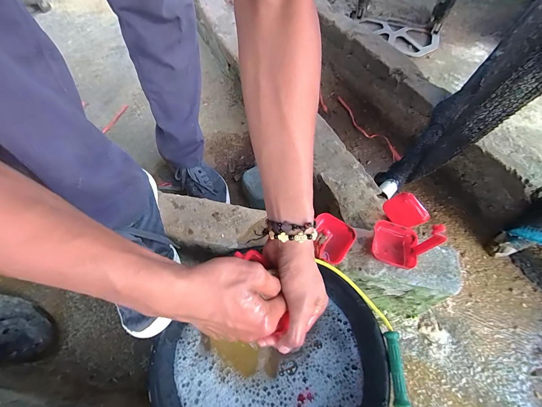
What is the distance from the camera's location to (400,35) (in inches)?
46.28

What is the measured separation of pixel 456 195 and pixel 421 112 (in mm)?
252

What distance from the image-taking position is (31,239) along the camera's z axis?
178mm

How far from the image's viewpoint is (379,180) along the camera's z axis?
570 millimetres

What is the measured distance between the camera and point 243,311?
0.756ft

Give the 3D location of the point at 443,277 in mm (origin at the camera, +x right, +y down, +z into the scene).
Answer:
(247, 107, 380)

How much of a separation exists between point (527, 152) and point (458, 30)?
962mm

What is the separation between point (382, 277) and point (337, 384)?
15.7 centimetres

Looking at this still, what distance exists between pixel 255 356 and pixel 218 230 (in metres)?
0.189

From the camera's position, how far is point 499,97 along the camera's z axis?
42.4 centimetres

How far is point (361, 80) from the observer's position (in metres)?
0.918

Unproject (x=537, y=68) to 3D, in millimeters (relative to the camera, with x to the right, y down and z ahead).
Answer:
(381, -192, 378)

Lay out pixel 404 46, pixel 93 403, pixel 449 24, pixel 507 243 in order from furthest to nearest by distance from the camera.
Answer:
pixel 449 24 > pixel 404 46 > pixel 507 243 > pixel 93 403

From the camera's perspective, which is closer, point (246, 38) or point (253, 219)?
point (246, 38)

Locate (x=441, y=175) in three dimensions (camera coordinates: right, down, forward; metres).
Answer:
(0.482, -0.079, 0.750)

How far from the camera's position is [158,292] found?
0.681 ft

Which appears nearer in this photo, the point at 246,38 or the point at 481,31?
the point at 246,38

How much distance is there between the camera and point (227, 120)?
0.891 meters

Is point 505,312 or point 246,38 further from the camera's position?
point 505,312

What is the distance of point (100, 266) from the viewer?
19.2 cm

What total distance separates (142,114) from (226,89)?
0.307 m

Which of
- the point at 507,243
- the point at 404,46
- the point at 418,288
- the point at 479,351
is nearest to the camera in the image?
the point at 418,288

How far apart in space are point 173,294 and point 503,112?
52.3cm
